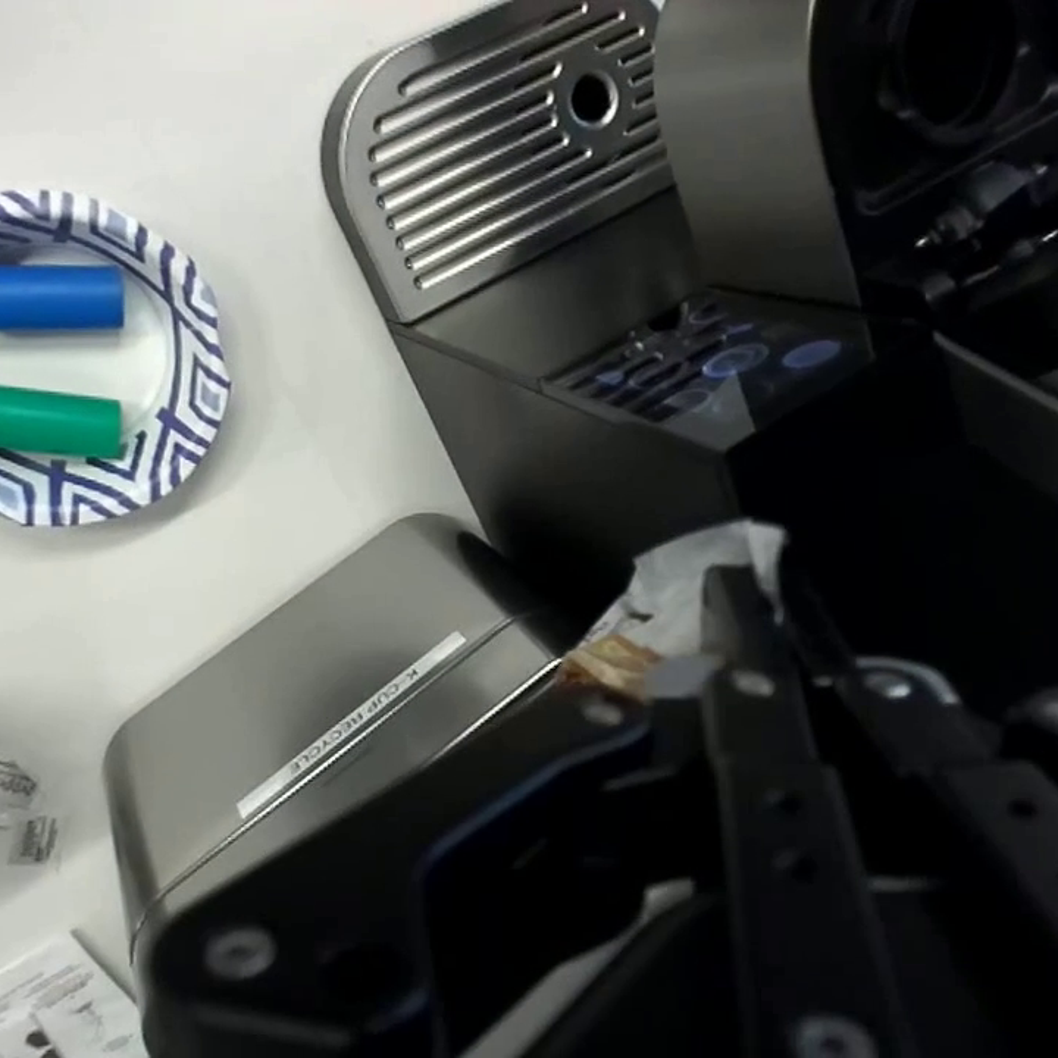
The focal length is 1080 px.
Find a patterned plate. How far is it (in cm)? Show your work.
Location: (43, 490)
Endpoints: (12, 192), (72, 523)
Apparent size = √((72 − 12)² + (523 − 192)²) = 336 px
True size ≈ 14.9 cm
Depth = focal length × true size ÷ apparent size = 1080 × 14.9 ÷ 336 = 47.9 cm
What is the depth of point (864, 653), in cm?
35.2
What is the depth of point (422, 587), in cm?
53.8
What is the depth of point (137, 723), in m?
0.571
